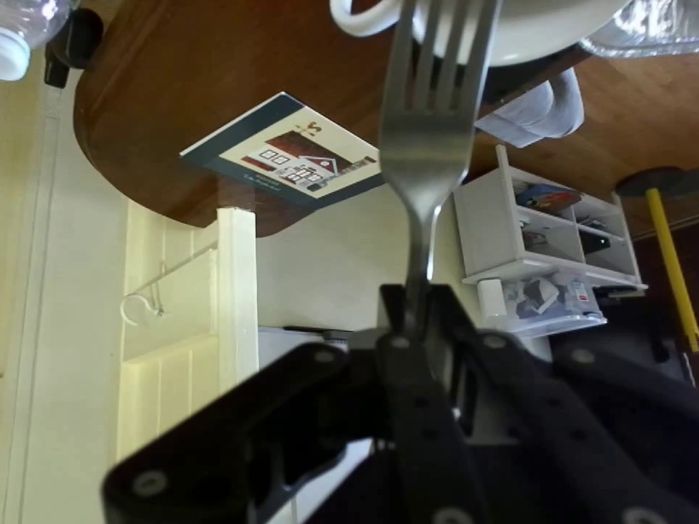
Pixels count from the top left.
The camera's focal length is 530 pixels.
| farther from camera (the point at (231,312) vs the wooden bar counter at (161,108)) | the point at (231,312) |
| depth of the booklet at (301,157) | 479 mm |
| spatial distance the white mug at (531,29) to the point at (112,291) | 1624 mm |
| depth to the white mug at (531,29) | 216 mm |
| spatial distance the point at (88,76) to the wooden bar counter at (161,108) | 60 mm |
